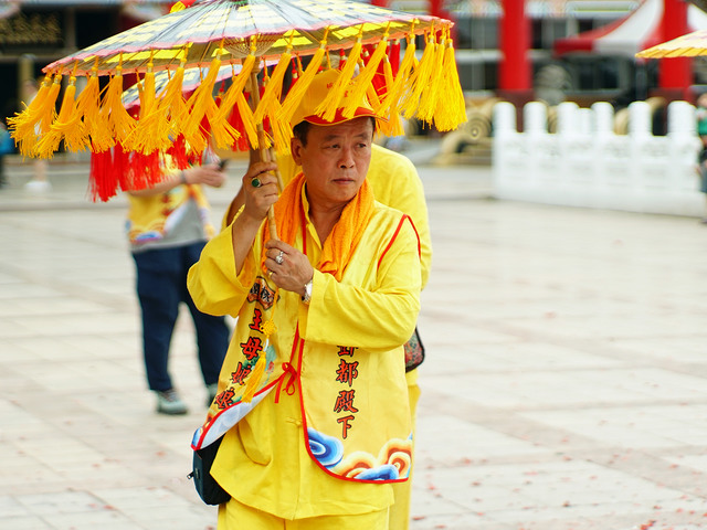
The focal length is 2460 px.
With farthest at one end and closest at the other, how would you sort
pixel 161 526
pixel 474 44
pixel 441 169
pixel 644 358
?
1. pixel 474 44
2. pixel 441 169
3. pixel 644 358
4. pixel 161 526

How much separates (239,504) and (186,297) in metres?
6.35

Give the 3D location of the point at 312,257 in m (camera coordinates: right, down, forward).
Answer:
(-0.10, -0.02, 6.21)

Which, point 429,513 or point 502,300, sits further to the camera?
point 502,300

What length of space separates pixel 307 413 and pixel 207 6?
107cm

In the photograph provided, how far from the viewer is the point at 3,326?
1762cm

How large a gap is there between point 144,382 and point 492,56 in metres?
57.8

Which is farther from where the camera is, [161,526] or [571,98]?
[571,98]

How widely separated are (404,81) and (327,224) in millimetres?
517

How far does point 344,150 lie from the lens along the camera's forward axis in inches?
242

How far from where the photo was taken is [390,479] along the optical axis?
6.07 m

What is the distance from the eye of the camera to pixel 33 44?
56.5m

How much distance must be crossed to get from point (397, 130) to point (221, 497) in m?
1.05

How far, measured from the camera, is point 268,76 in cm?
719

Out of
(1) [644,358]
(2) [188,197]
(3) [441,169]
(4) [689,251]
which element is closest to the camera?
(2) [188,197]

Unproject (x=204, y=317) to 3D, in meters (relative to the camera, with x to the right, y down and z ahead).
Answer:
(-0.74, 0.26, 12.20)

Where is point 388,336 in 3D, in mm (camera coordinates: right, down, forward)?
(84, 171, 5922)

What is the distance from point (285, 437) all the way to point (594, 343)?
10124mm

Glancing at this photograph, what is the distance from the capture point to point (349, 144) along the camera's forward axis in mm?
6145

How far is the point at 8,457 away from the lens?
11.1 metres

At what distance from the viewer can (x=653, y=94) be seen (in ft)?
183

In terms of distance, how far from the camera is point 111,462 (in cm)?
1104

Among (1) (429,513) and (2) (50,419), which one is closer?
(1) (429,513)
